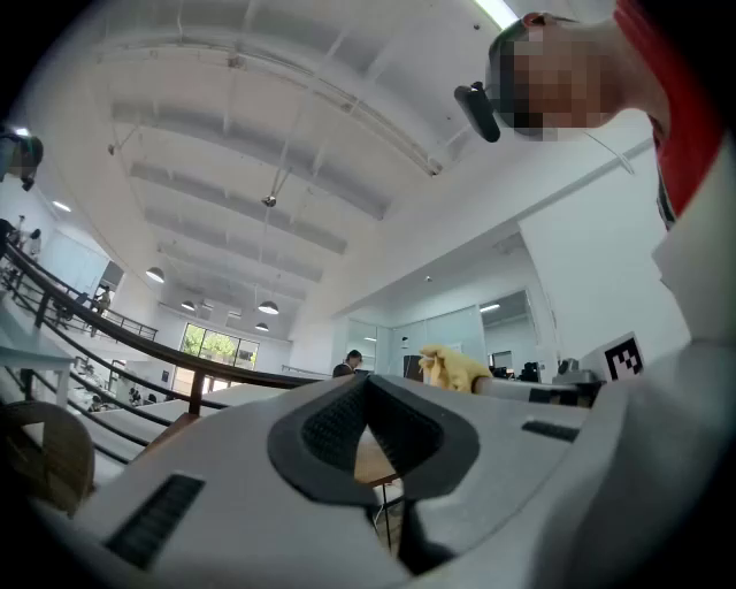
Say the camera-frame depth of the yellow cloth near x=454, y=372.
0.157 metres
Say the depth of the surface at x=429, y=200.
2.222 metres
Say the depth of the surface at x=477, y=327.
3.040 metres
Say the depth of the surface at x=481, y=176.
1.569 metres
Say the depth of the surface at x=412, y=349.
4.225 metres
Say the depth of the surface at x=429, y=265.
1.989 metres
